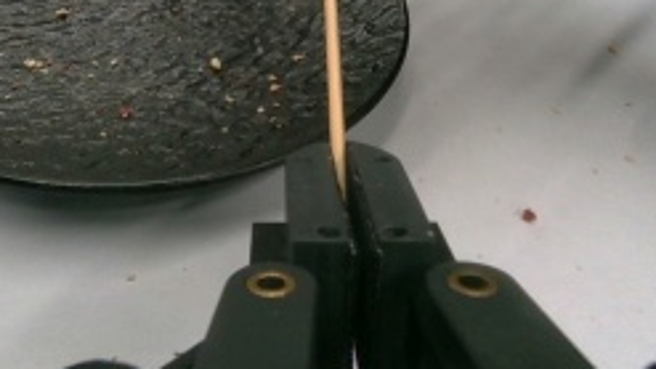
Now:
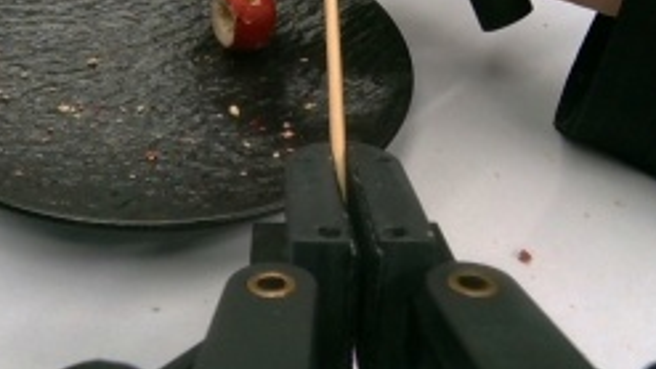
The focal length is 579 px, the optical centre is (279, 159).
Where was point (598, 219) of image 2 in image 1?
[607, 174]
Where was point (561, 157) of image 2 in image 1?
[570, 111]
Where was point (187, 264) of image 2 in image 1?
[165, 229]
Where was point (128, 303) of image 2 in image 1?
[101, 272]
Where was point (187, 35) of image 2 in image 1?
out of view
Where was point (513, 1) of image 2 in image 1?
moved
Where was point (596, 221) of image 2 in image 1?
[604, 177]
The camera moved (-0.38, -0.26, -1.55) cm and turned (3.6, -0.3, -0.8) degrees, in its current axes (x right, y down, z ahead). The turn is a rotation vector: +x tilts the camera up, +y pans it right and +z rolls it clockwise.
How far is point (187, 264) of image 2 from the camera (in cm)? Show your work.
Same point in image 1: (165, 229)
Lens distortion: small
Without the rotation = (165, 229) rotated by (-3.6, 0.3, 0.8) degrees = (166, 265)
Shift in x = 166 - 187 = -21 px
Pixels from centre = 166 - 279 = -113 px
Depth = (focal length * move right - pixels from centre * move ahead) / shift = (579 * (-0.38) - (-113) * (-1.55)) / (-21) = (-220.02 - 175.15) / (-21) = -395.17 / (-21) = 18.8 cm
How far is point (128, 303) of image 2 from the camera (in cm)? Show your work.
Same point in image 1: (101, 272)
Lens distortion: small
Without the rotation = (101, 272) rotated by (-3.6, 0.3, 0.8) degrees = (100, 308)
Shift in x = 100 - 128 = -28 px
Pixels from centre = 100 - 279 = -179 px
Depth = (focal length * move right - pixels from centre * move ahead) / shift = (579 * (-0.38) - (-179) * (-1.55)) / (-28) = (-220.02 - 277.45) / (-28) = -497.47 / (-28) = 17.8 cm
